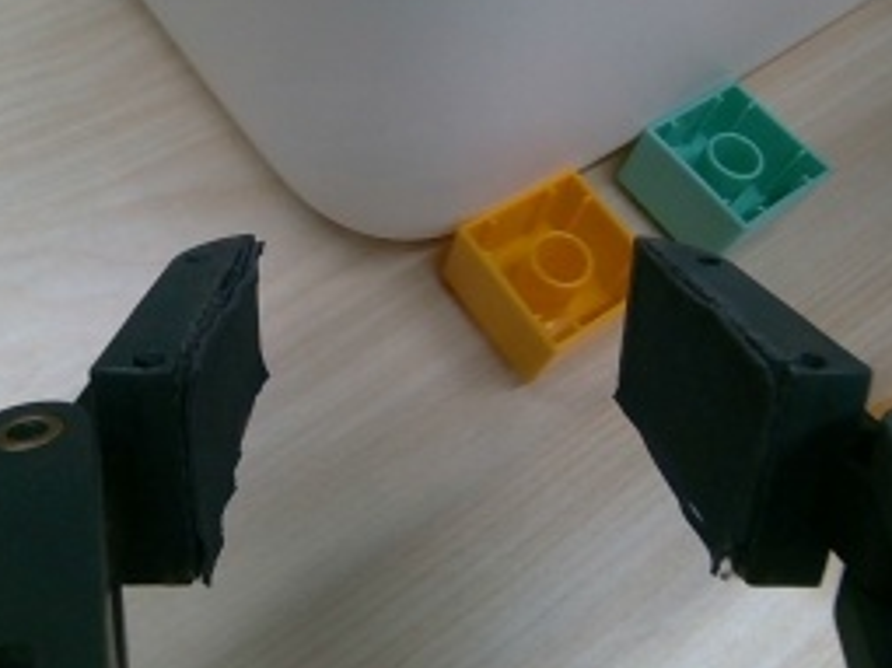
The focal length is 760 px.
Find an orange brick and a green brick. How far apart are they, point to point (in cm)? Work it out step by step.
Orange brick: at (540, 267), depth ~ 15.9 cm
Green brick: at (729, 162), depth ~ 17.9 cm
Offset in the image plane ~ 5.5 cm
Depth offset = 17.9 - 15.9 = 2.0 cm
Total distance = sqrt(offset in the image plane**2 + depth offset**2) = sqrt(5.5**2 + 2.0**2) = 5.9 cm
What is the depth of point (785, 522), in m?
0.071
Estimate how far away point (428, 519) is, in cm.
14.8
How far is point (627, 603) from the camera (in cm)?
14.3
